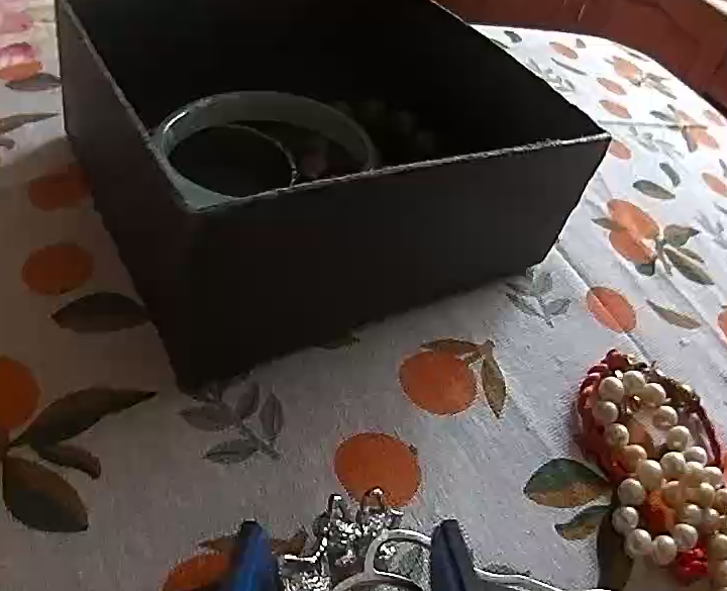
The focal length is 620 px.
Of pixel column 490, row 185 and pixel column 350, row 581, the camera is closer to pixel column 350, row 581.
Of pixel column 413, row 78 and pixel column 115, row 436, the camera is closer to pixel column 115, row 436.
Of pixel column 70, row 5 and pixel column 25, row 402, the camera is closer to pixel column 25, row 402.
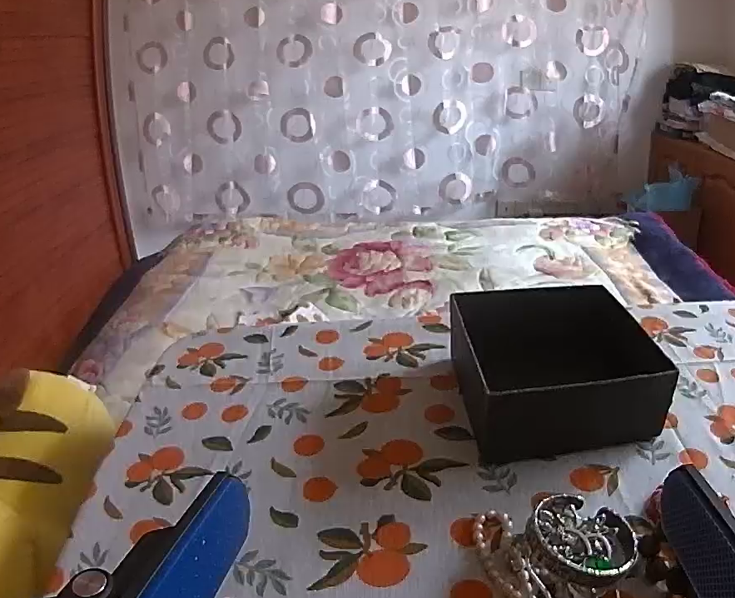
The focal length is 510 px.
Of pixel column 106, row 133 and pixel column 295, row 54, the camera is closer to pixel column 106, row 133.
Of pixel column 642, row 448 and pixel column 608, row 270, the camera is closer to pixel column 642, row 448.
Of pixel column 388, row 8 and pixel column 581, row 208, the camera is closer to pixel column 388, row 8.
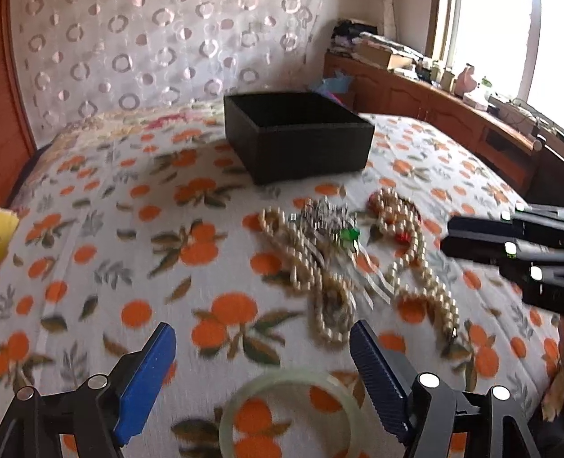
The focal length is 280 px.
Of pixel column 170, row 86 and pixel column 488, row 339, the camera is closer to pixel column 488, row 339.
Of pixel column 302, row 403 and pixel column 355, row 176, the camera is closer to pixel column 302, row 403.
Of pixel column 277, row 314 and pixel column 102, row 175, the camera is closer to pixel column 277, row 314.
